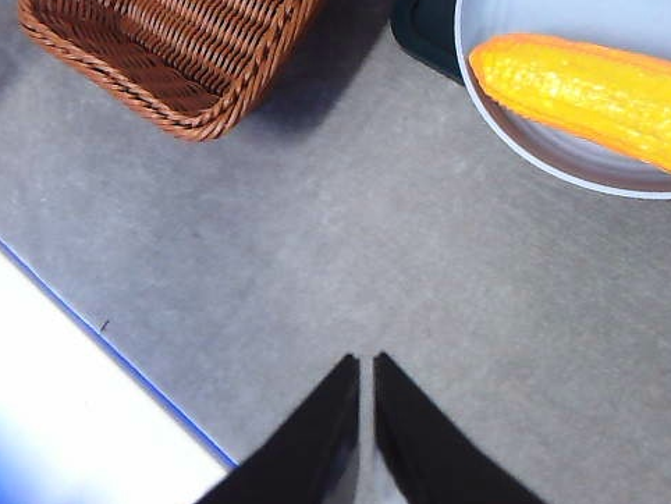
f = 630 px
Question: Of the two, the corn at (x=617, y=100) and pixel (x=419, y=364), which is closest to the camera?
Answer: That would be the corn at (x=617, y=100).

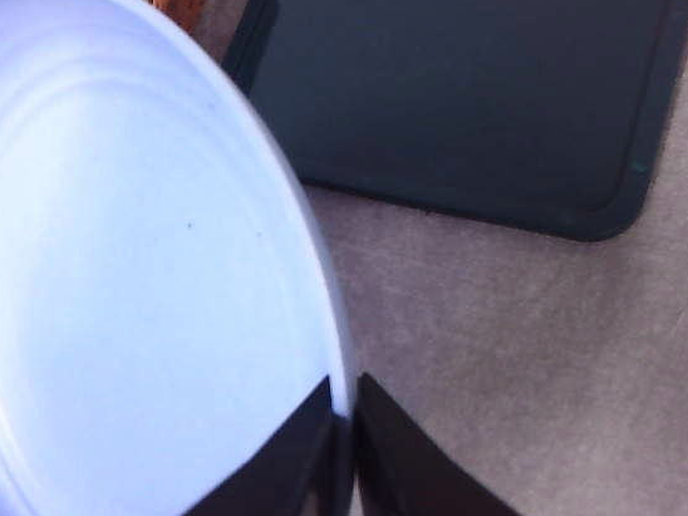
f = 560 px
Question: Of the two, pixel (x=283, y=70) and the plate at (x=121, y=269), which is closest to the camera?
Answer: That would be the plate at (x=121, y=269).

